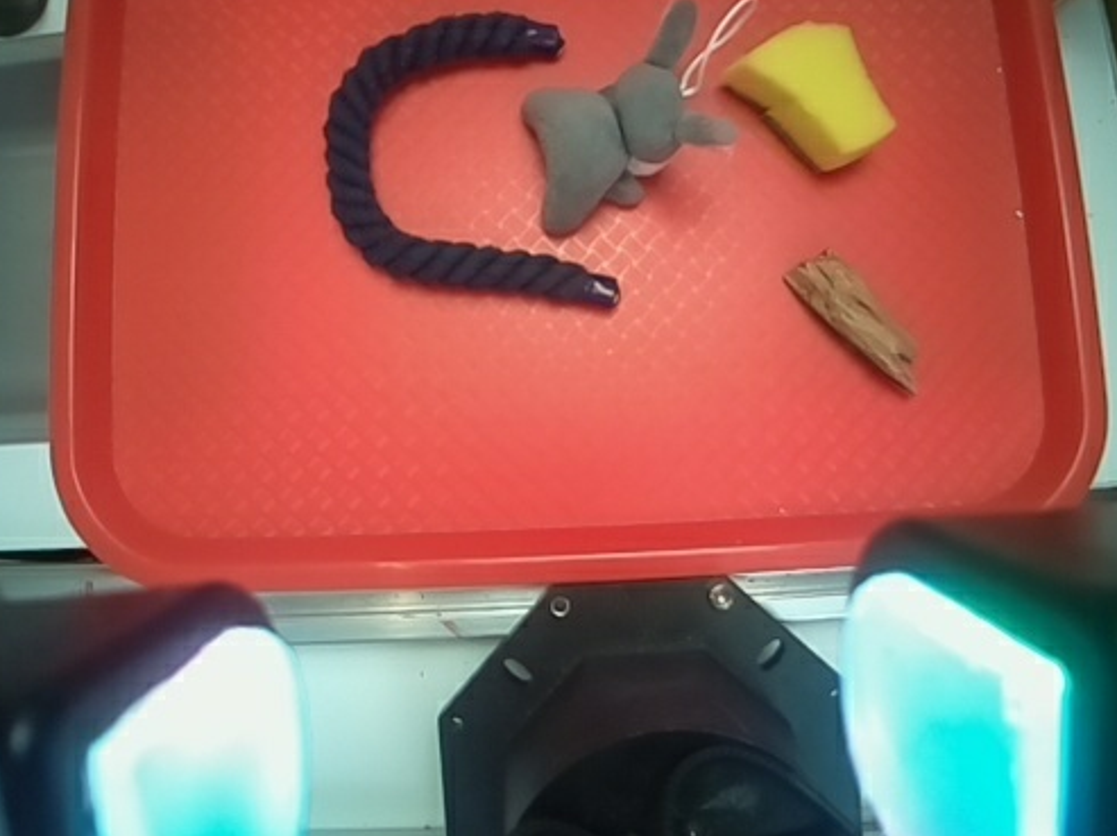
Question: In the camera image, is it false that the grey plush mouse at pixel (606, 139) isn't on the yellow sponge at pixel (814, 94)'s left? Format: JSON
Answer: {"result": "yes"}

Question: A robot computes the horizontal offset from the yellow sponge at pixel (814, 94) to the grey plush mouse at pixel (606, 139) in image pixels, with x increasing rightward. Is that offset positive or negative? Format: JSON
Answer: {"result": "negative"}

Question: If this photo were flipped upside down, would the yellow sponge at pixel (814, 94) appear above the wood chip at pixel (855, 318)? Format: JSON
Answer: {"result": "no"}

